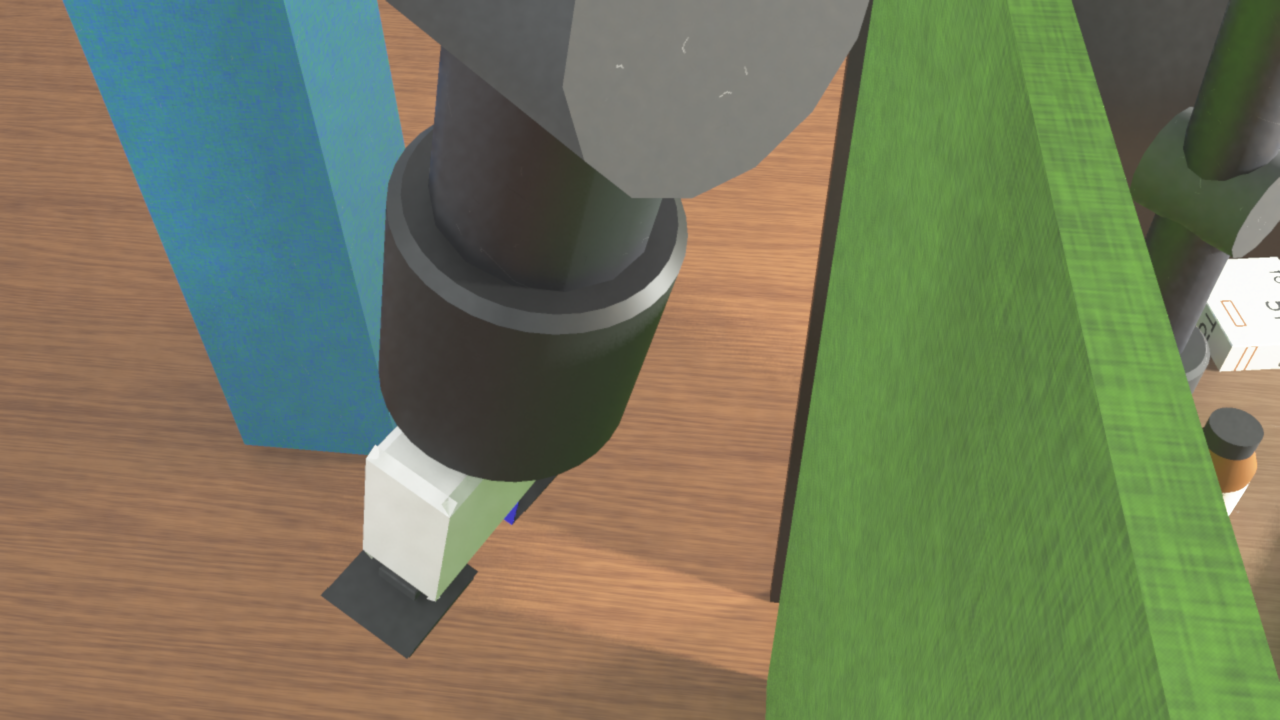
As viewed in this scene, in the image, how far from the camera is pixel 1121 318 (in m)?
0.254

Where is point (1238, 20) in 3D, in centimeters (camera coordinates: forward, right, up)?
(58.9, 31.4, 17.8)

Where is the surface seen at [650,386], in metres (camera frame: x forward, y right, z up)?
(1.822, 0.017, -0.043)

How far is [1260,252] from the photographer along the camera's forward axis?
1.028 metres

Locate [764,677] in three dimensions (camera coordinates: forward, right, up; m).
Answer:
(1.466, 0.162, -0.414)

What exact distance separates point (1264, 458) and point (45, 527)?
157.0 cm

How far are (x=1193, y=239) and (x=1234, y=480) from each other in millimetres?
149

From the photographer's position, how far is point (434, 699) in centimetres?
144.7

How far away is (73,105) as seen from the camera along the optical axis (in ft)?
7.843

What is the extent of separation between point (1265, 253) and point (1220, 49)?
0.495 metres

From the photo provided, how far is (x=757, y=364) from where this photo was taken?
185.4cm

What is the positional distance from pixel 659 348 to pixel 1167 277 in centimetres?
120.1

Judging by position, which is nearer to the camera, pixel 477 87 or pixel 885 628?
pixel 477 87

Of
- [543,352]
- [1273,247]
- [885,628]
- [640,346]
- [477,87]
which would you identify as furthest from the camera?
[1273,247]

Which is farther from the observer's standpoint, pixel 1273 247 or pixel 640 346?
pixel 1273 247

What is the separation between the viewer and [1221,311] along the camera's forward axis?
0.814m

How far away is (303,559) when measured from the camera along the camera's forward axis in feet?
5.236

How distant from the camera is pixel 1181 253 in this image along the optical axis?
703 millimetres

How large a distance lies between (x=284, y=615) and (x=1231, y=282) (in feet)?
4.031

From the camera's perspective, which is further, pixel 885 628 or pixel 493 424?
pixel 885 628

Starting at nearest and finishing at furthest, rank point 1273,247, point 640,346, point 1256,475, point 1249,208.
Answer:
point 640,346 → point 1249,208 → point 1256,475 → point 1273,247

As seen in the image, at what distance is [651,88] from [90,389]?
1880 mm

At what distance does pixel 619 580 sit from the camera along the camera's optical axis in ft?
5.147
